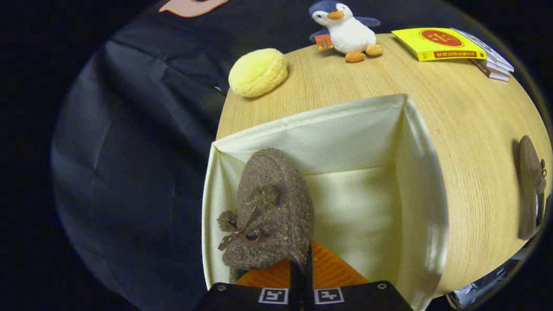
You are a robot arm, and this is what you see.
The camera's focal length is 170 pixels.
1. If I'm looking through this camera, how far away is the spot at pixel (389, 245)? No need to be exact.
18 centimeters
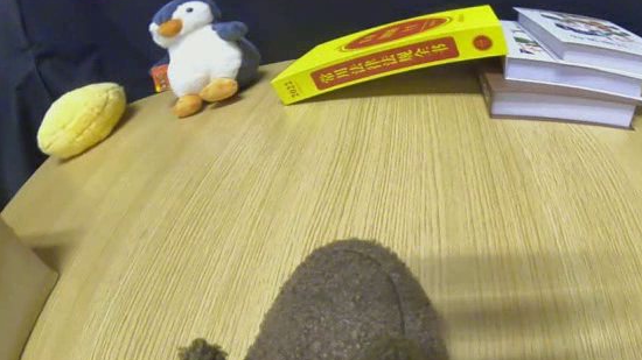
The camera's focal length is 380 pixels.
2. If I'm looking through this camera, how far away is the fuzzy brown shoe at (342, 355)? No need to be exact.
11 centimeters
